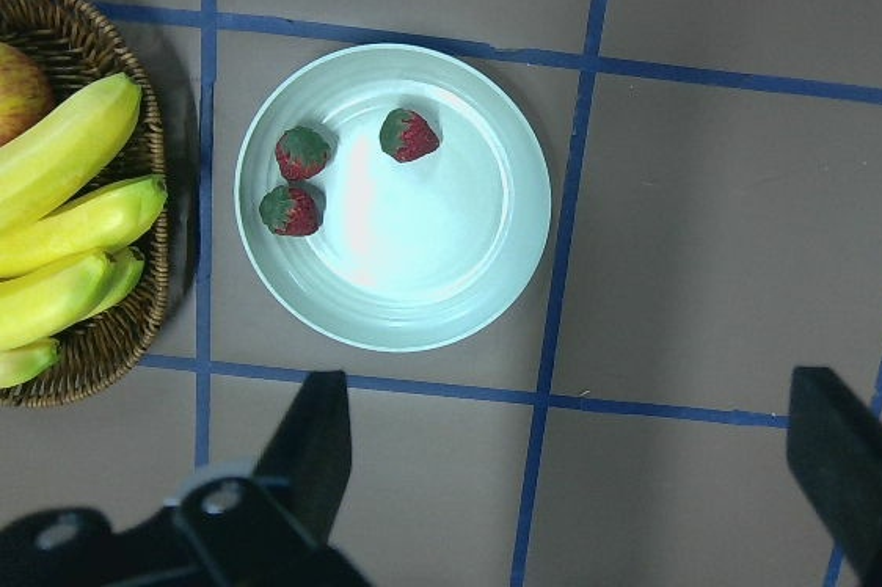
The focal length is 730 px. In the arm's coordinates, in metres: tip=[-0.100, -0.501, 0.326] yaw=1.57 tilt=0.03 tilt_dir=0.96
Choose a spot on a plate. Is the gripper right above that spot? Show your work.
Plate: at (427, 245)
Going straight down, the gripper lands at: (530, 160)
Gap right in the picture ≈ -0.069 m
Gap up in the picture ≈ -0.057 m
Picture right, in the arm's axes = (cos(yaw), sin(yaw)) = (cos(1.57), sin(1.57)) = (0.001, 1.000)
Picture up, in the arm's axes = (-sin(yaw), cos(yaw)) = (-1.000, 0.001)
Move = gap right × picture right + gap up × picture up = -0.069 × (0.001, 1.000) + (-0.057) × (-1.000, 0.001) = (0.057, -0.069) m
Goal = tip + move = (-0.100, -0.501) + (0.057, -0.069) = (-0.043, -0.570) m
Distance to move = √(0.057² + (-0.069)²) = 0.089 m
Lined up (within 0.02 m)? 0.089 ≥ 0.02, so no
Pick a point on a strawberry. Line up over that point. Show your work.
Strawberry: at (410, 138)
Going straight down, the gripper lands at: (530, 160)
Gap right in the picture ≈ -0.073 m
Gap up in the picture ≈ 0.017 m
Picture right, in the arm's axes = (cos(yaw), sin(yaw)) = (cos(1.57), sin(1.57)) = (0.001, 1.000)
Picture up, in the arm's axes = (-sin(yaw), cos(yaw)) = (-1.000, 0.001)
Move = gap right × picture right + gap up × picture up = -0.073 × (0.001, 1.000) + 0.017 × (-1.000, 0.001) = (-0.017, -0.073) m
Goal = tip + move = (-0.100, -0.501) + (-0.017, -0.073) = (-0.117, -0.574) m
Distance to move = √((-0.017)² + (-0.073)²) = 0.075 m
Already lined up (within 0.02 m)? 0.075 ≥ 0.02, so no
